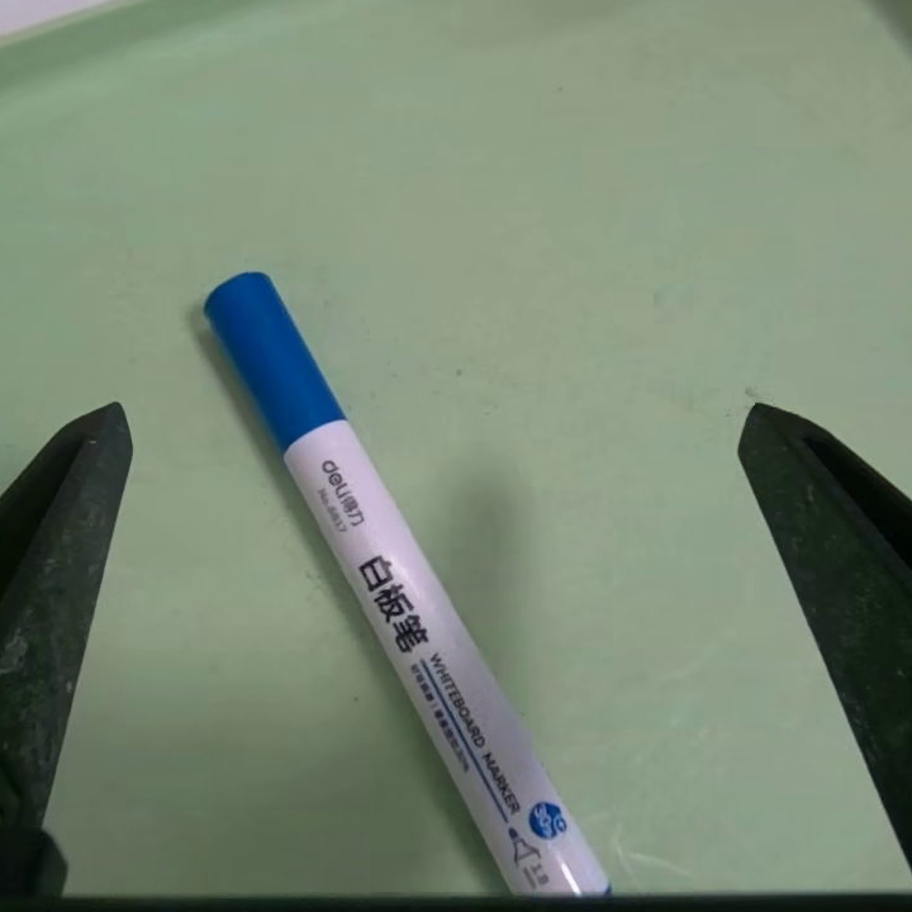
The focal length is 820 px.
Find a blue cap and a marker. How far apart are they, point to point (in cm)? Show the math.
Blue cap: pixel (253, 327), depth: about 16.9 cm
Marker: pixel (468, 717), depth: about 14.7 cm
Offset across the image: about 8.4 cm
Depth offset = 16.9 - 14.7 = 2.2 cm
Straight-line distance = sqrt(offset across the image^2 + depth offset^2) = sqrt(8.4^2 + 2.2^2) = 8.7 cm
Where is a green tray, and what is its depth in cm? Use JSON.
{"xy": [620, 217], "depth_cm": 20.1}
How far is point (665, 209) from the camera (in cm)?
20.3
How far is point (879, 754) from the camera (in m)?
0.087
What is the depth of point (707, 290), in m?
0.197
